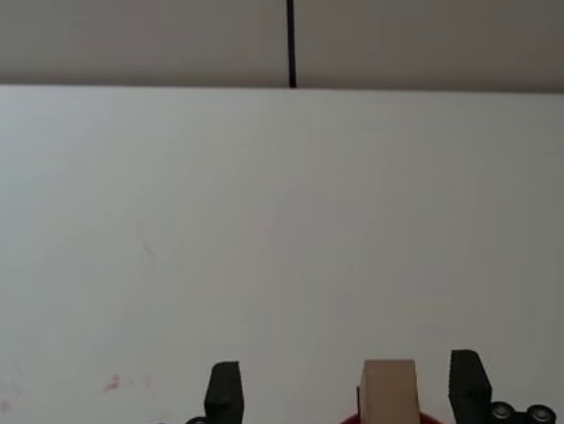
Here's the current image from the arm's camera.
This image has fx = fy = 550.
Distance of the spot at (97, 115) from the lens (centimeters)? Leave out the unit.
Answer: 35.1
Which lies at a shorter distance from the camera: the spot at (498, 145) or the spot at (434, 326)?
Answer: spot at (434, 326)
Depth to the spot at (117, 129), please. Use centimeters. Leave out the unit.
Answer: 34.2
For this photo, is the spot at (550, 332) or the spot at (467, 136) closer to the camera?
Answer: spot at (550, 332)
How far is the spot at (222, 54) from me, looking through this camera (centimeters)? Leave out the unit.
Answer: 35.8
